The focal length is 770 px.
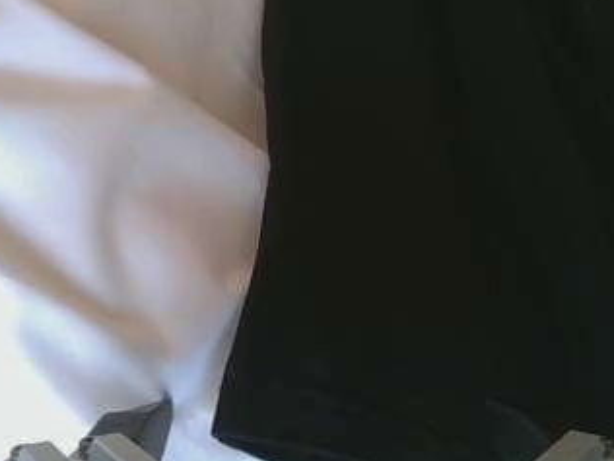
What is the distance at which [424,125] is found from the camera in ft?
1.03

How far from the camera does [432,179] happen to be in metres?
0.30

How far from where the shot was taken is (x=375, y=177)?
0.927 ft

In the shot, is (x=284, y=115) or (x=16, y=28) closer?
(x=16, y=28)

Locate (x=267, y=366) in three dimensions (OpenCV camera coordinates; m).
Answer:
(-0.011, 0.039, 0.220)

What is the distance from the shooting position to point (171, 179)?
242 millimetres

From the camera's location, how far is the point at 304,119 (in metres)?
0.28

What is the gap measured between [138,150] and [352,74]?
0.11 meters

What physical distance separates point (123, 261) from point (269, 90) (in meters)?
0.10

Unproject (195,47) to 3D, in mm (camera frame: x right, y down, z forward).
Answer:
(-41, -67, 282)

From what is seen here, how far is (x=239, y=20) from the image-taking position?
1.002 feet

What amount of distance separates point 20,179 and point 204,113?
0.07 meters

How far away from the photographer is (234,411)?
20.8cm

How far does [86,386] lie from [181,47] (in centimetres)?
13.3

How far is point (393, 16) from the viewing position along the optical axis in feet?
1.15

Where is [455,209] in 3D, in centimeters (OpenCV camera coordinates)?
(5.7, -0.8, 29.8)

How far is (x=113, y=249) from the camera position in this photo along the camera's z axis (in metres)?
0.22

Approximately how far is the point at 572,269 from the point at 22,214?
0.21 m

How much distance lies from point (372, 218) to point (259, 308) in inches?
2.45
